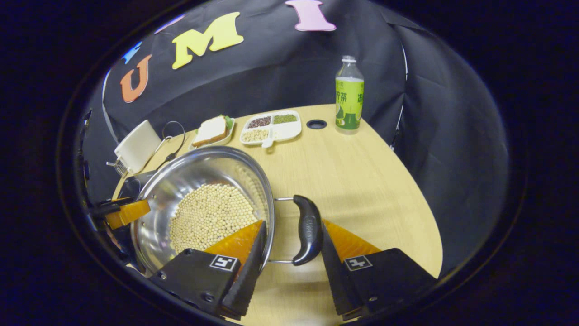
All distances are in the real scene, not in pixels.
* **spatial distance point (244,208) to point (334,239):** 13.9 cm
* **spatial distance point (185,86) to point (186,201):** 61.4 cm
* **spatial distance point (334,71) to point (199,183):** 66.3 cm
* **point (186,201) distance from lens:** 21.3 cm
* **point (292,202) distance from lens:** 22.0 cm
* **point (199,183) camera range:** 23.1 cm
